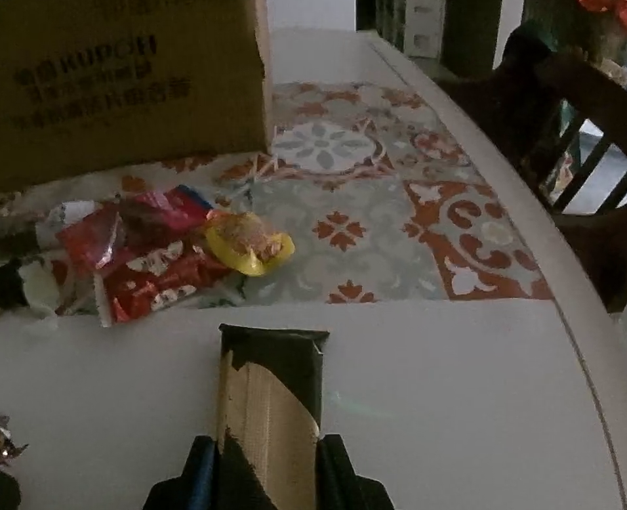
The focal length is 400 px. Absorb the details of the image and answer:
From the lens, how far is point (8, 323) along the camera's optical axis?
16.1cm

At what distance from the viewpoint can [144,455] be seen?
0.392ft

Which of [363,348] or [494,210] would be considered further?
[494,210]

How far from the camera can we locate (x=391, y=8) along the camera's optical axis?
3123 mm

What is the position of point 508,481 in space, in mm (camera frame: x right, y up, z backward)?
(73, -75, -116)

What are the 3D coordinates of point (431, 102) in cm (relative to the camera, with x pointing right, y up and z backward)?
(11.3, 14.8, -35.6)

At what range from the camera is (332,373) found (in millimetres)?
148

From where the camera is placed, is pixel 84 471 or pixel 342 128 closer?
pixel 84 471

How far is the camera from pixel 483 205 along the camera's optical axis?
23.5 centimetres

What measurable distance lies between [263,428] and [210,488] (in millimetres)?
25

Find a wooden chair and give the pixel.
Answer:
(608,174)

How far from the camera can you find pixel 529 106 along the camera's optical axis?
19.34 inches

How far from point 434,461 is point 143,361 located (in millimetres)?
118

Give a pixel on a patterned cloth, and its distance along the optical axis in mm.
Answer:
(393, 201), 231 mm

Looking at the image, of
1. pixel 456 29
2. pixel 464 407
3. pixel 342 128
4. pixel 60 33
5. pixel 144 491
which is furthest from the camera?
pixel 456 29

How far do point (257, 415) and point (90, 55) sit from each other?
230mm

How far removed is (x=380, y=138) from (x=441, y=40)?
343.9 centimetres

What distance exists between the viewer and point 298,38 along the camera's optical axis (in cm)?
55.0

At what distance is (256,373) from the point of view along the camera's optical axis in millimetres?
122
